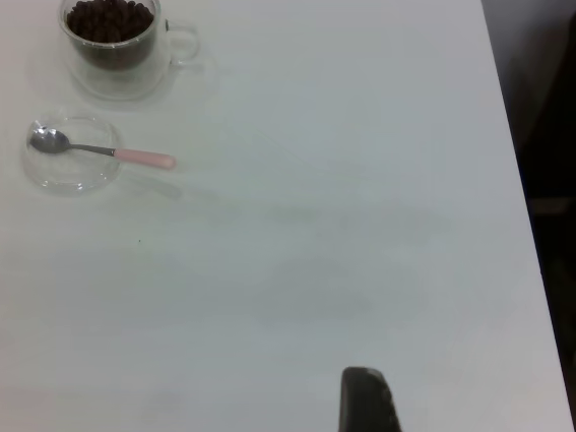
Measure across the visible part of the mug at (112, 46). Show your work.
Real size ~ 13.5 cm
Edges: (62, 46), (198, 46)
Size in the image = 198 - 62 = 136 px
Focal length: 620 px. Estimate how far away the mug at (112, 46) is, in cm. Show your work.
Distance = focal length * real size / size in the image = 620 * 13.5 / 136 = 61.5 cm
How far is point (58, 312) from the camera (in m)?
0.488
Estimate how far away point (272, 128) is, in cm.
58.6
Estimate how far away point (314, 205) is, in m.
0.547
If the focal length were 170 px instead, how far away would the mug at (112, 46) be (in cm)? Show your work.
Distance = focal length * real size / size in the image = 170 * 13.5 / 136 = 16.9 cm
